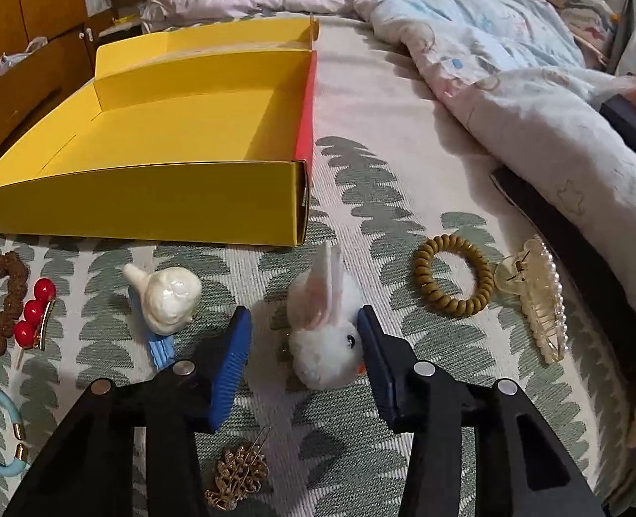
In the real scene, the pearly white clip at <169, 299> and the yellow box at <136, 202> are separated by 5.9 cm, point to point.
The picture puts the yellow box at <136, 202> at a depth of 13.0 cm.
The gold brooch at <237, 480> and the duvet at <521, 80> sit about 40.6 cm from each other.
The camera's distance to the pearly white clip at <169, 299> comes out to 11.2 cm.
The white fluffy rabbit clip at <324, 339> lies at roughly 10.2 cm from the camera.
